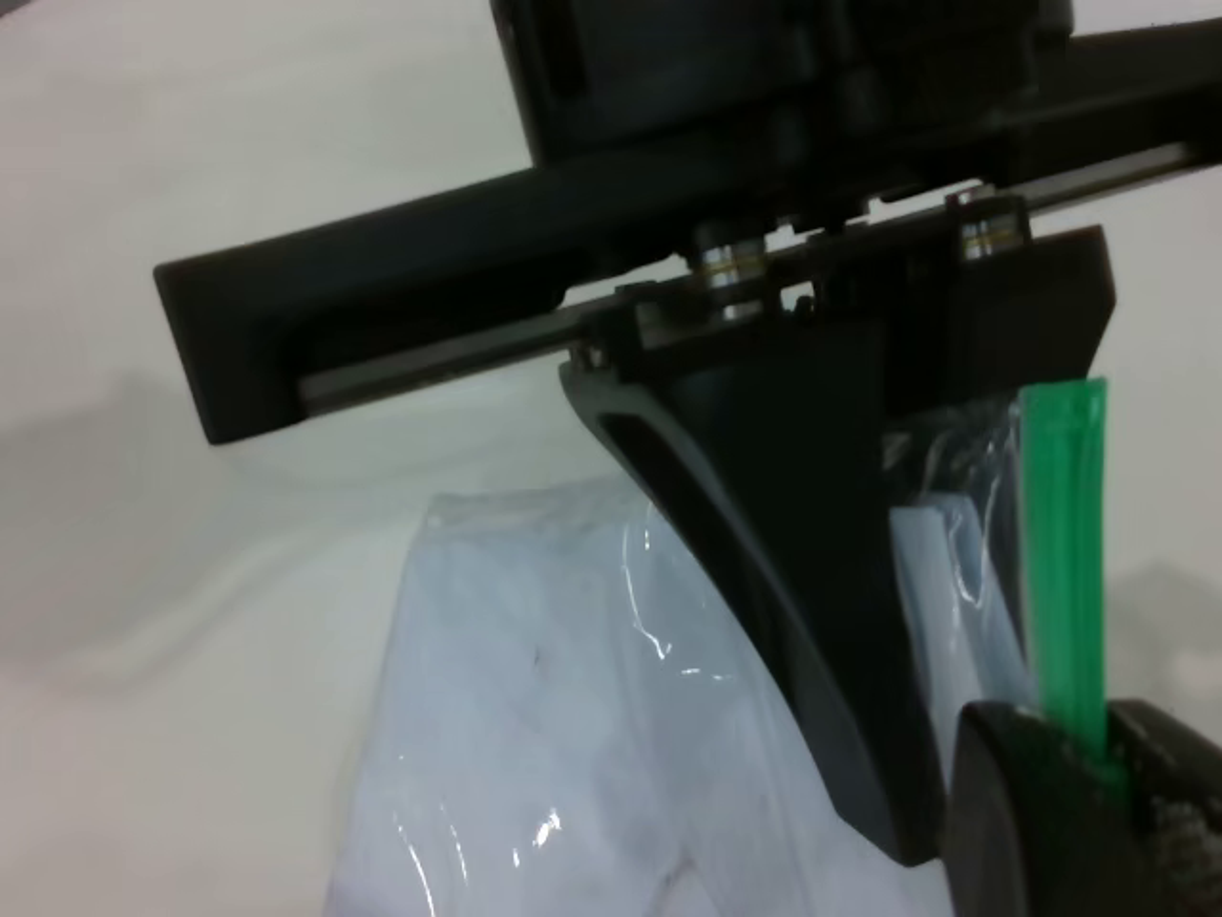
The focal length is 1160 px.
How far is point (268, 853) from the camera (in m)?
0.323
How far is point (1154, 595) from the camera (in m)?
0.288
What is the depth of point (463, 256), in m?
0.117
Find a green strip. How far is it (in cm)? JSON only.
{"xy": [1066, 554], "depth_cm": 11.4}
